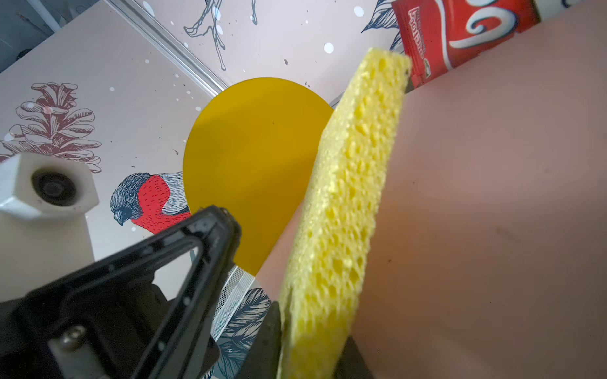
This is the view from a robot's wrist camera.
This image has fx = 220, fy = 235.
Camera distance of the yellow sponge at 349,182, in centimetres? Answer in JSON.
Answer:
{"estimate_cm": 6.8}
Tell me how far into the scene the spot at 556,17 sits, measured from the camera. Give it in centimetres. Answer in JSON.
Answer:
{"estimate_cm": 11.4}
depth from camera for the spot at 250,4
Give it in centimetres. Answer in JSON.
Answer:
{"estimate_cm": 35.4}
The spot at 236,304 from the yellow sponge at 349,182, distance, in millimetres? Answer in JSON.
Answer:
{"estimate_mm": 512}
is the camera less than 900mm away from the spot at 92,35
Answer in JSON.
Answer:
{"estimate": true}
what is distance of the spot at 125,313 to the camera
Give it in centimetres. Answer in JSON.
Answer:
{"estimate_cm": 9.7}
